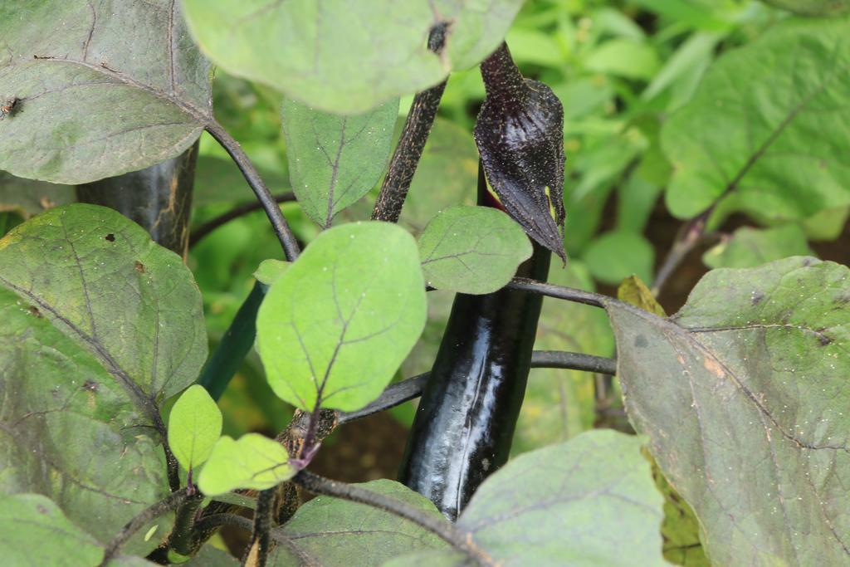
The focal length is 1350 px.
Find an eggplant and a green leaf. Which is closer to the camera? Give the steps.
Eggplant: at (500, 316), depth ~ 58.4 cm
Green leaf: at (344, 317), depth ~ 47.5 cm
Compare the depths: 47.5 < 58.4
Closer to the camera: green leaf
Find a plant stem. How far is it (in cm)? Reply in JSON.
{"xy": [537, 360], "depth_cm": 60.0}
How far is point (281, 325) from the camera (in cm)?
47.4
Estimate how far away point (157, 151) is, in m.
0.570
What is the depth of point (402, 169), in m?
0.546
